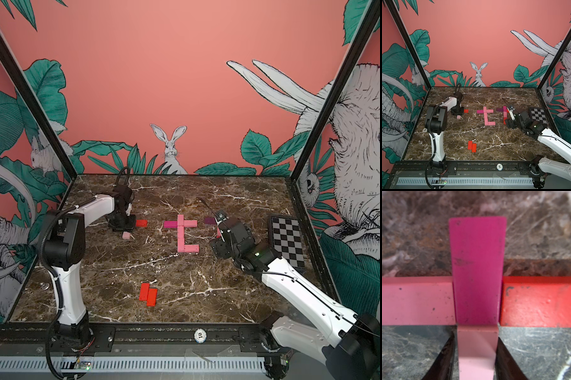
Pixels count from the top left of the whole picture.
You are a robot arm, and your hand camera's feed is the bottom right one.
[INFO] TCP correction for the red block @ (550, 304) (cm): right by 4.8, up by 4.7
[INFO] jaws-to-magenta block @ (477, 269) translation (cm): right by 0.2, up by 6.7, back by 0.6
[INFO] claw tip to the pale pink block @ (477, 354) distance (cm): 1.7
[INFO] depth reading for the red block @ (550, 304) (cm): 6.6
